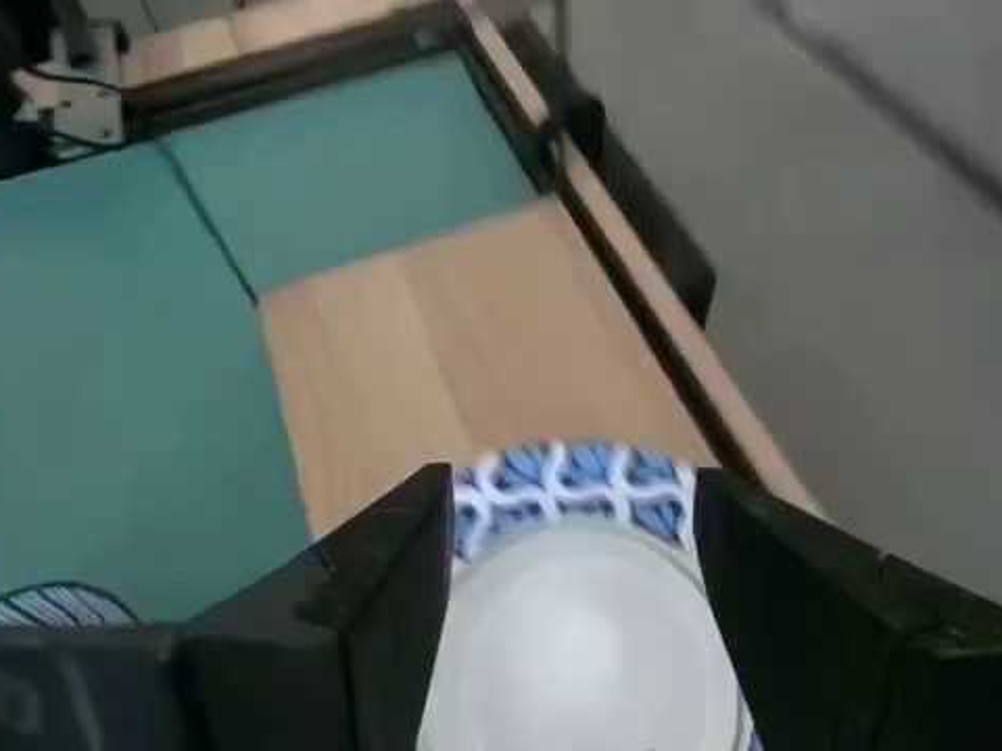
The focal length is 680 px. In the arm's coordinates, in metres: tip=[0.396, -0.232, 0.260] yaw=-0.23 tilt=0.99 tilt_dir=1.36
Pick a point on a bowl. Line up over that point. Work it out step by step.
Bowl: pixel (568, 614)
Where the gripper would land: (559, 710)
Error right in the picture: about 0.005 m
Error up in the picture: about 0.033 m
Picture right, in the arm's axes = (cos(yaw), sin(yaw)) = (cos(-0.23), sin(-0.23)) = (0.974, -0.228)
Picture up, in the arm's axes = (-sin(yaw), cos(yaw)) = (0.228, 0.974)
Move = error right * picture right + error up * picture up = 0.005 * (0.974, -0.228) + 0.033 * (0.228, 0.974) = (0.012, 0.031) m
Target = tip + move = (0.396, -0.232) + (0.012, 0.031) = (0.408, -0.201) m
Distance to move = sqrt(0.012^2 + 0.031^2) = 0.033 m
Already lined up (within 0.02 m)? 0.033 >= 0.02, so no
